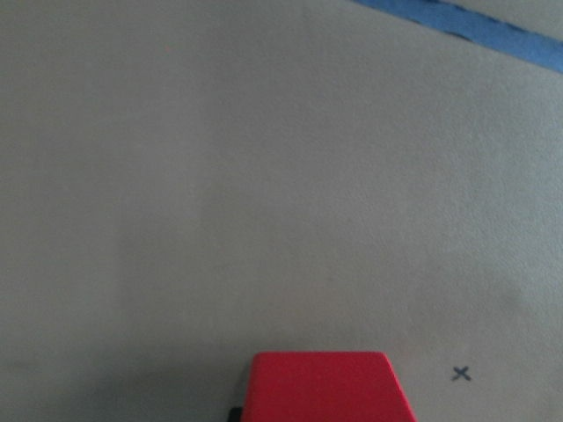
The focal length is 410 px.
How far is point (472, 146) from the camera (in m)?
0.167
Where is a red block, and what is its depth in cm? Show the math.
Pixel: (296, 386)
Edge pixels: (248, 386), (399, 386)
Size in the image = 399 - 248 = 151 px
Physical size ≈ 5.1 cm
Depth = focal length × physical size / size in the image = 410 × 5.1 / 151 = 13.8 cm
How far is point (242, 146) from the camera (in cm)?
16.6
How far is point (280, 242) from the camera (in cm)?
17.2
